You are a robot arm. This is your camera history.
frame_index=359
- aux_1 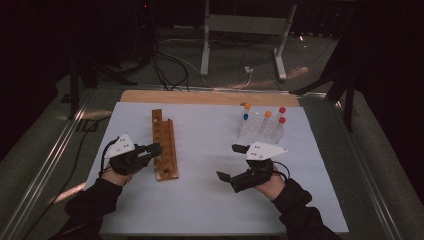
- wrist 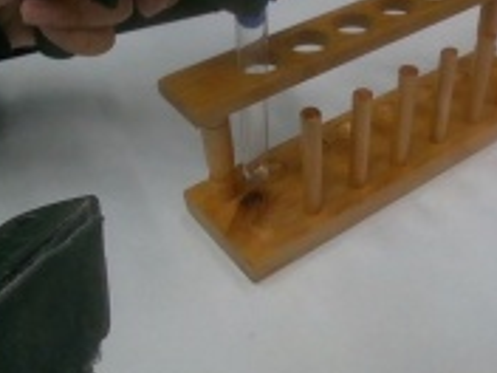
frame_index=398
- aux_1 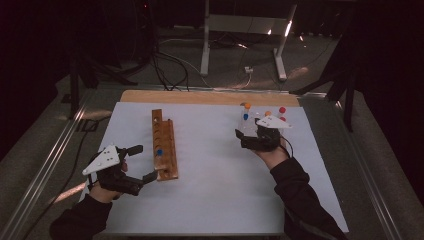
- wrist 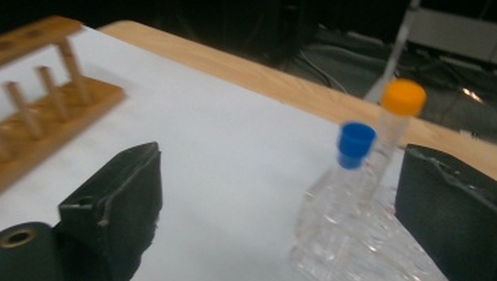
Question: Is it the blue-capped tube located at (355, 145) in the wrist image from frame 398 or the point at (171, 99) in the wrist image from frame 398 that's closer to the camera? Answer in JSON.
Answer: {"answer": "blue-capped tube located at (355, 145) in the wrist image from frame 398"}

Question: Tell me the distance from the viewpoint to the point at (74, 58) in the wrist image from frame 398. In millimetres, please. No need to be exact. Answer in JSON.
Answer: {"answer_mm": 288}

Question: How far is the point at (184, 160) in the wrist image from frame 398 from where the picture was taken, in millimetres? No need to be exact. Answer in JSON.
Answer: {"answer_mm": 289}

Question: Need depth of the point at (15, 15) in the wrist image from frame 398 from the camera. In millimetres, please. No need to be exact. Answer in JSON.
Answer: {"answer_mm": 999}

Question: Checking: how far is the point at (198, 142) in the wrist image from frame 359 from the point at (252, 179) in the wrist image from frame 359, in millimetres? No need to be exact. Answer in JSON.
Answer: {"answer_mm": 70}

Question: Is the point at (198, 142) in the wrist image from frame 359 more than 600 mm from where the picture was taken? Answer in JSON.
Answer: {"answer": false}

